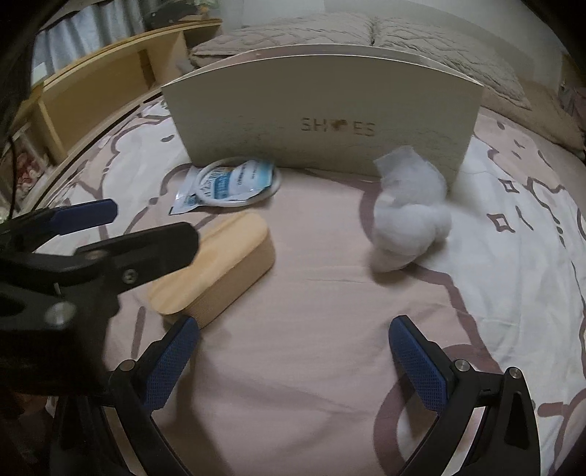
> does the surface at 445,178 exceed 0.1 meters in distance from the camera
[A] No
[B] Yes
[B]
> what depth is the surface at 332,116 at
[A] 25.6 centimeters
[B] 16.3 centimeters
[B]
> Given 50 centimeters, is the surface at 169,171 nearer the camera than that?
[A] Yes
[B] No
[A]
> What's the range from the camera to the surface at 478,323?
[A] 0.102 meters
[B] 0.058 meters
[A]
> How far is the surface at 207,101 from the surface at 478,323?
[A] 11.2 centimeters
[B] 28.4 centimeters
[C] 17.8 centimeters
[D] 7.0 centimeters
[B]
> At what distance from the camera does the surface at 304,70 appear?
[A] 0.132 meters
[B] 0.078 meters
[A]
